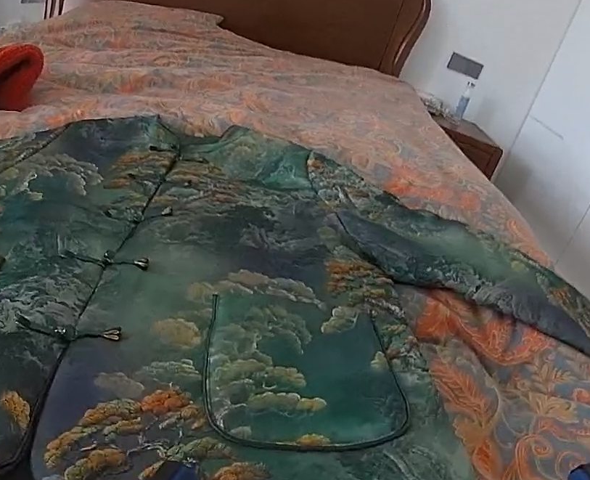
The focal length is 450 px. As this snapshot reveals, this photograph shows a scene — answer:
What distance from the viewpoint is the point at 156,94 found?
3.073 ft

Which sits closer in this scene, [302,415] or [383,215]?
[302,415]

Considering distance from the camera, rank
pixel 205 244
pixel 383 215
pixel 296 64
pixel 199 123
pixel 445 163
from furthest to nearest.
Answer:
pixel 296 64, pixel 445 163, pixel 199 123, pixel 383 215, pixel 205 244

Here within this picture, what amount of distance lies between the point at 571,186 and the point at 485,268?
61.06 inches

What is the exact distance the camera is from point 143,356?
282mm

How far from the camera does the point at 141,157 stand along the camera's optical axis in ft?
1.889

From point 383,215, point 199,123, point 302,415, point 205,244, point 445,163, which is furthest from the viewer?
point 445,163

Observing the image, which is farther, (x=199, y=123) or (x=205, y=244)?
(x=199, y=123)

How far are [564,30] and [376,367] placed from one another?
92.75 inches

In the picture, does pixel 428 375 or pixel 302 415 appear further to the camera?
pixel 428 375

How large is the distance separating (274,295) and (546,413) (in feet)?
0.892

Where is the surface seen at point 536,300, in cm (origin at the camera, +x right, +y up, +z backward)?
(26.8, -6.1, -44.0)

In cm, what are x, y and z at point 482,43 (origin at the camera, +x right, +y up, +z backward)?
(86.6, 102.5, -193.9)

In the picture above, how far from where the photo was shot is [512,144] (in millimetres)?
2212

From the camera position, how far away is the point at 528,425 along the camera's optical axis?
1.052ft

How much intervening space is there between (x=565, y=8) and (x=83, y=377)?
2.503 meters

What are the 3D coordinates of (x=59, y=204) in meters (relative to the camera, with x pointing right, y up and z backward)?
(-0.257, 0.049, -0.435)

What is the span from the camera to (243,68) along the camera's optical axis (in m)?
1.338

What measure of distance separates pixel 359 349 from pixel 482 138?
179.5cm

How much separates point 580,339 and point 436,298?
0.177m

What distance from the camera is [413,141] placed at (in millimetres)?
973

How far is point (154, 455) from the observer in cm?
22.3

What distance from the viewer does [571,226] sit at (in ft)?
5.272
